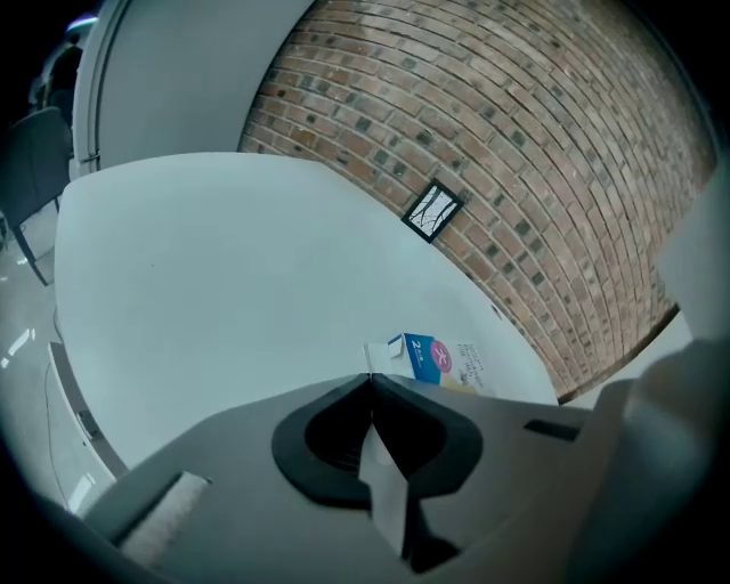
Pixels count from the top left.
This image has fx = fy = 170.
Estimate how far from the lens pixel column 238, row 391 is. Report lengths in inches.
3.0
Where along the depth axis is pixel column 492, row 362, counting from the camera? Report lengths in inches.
10.3
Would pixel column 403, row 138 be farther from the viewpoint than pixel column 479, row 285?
No
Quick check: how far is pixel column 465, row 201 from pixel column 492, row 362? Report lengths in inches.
16.9
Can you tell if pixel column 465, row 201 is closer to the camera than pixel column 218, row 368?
No
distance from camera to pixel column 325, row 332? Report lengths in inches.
5.2
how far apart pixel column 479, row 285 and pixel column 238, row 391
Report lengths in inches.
25.9
